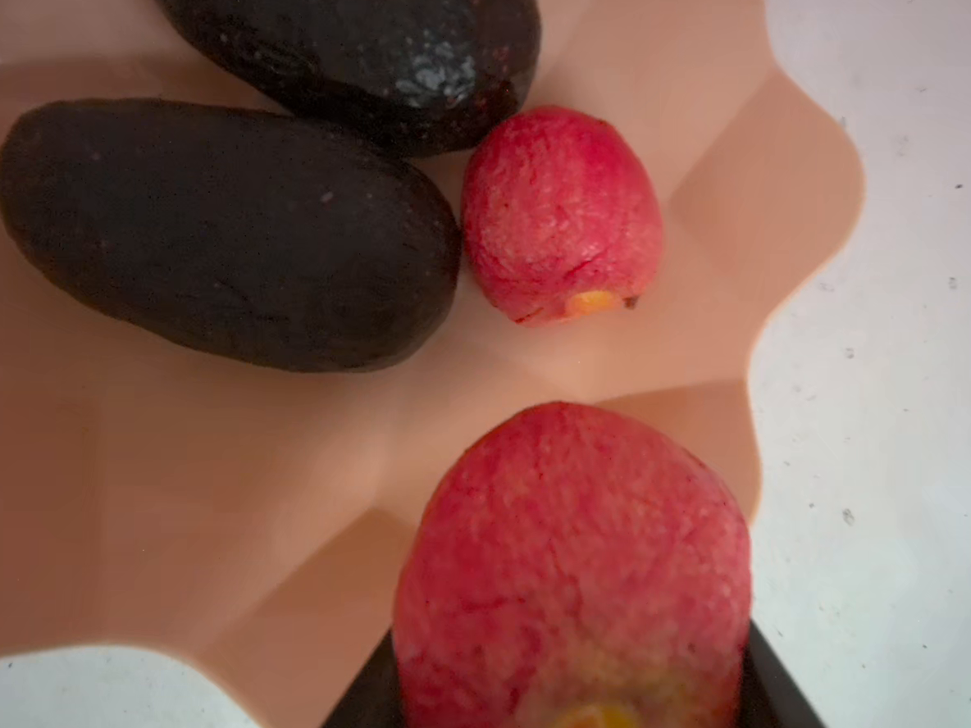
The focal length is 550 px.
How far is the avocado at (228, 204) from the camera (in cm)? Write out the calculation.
Real size ≈ 4.8 cm
Edge pixels: (201, 349), (246, 111)
Size in the image = sqrt((246 - 201)^2 + (349 - 111)^2) = 242 px
Depth = focal length * real size / size in the image = 550 * 4.8 / 242 = 10.9 cm
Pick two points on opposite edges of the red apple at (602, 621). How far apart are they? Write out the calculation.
Real size ≈ 5.0 cm
Edge pixels: (393, 621), (749, 621)
Size in the image = 749 - 393 = 356 px
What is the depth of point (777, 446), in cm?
23.7
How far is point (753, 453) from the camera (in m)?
0.154
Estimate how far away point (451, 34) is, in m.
0.124
